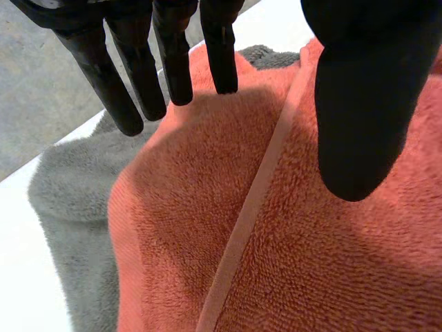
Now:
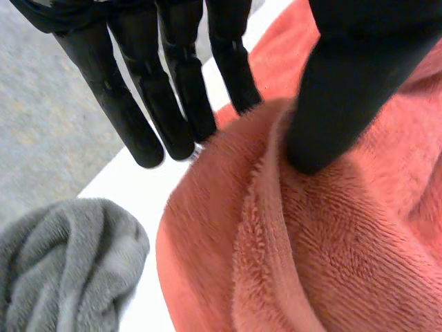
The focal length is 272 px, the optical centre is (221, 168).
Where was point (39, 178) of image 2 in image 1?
[25, 111]
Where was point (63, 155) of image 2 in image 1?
[53, 93]
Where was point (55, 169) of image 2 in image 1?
[43, 105]
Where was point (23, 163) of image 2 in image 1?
[9, 92]
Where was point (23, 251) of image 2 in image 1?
out of view
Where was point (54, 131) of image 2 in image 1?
[46, 65]
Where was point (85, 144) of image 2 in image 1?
[79, 86]
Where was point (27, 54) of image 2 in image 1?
out of view
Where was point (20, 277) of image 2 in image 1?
out of view
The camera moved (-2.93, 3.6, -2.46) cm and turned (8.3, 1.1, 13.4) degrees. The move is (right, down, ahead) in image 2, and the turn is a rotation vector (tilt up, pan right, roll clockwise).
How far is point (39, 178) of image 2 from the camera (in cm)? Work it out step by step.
Same point in image 1: (25, 111)
Lens distortion: small
Corrected for the turn = (25, 111) rotated by (-8.3, -1.1, -13.4) degrees = (15, 198)
Disparity in x = 15 - 39 = -24 px
Pixels from centre = 15 - 221 = -206 px
Depth = (focal length * move right - pixels from centre * move ahead) / disparity = (272 * (-2.93) - (-206) * (-2.46)) / (-24) = (-796.96 - 506.76) / (-24) = -1303.72 / (-24) = 54.3 cm
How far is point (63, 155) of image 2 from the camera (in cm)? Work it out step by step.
Same point in image 1: (53, 93)
Lens distortion: small
Corrected for the turn = (53, 93) rotated by (-8.3, -1.1, -13.4) degrees = (41, 174)
Disparity in x = 41 - 63 = -22 px
Pixels from centre = 41 - 221 = -180 px
Depth = (focal length * move right - pixels from centre * move ahead) / disparity = (272 * (-2.93) - (-180) * (-2.46)) / (-22) = (-796.96 - 442.8) / (-22) = -1239.76 / (-22) = 56.4 cm
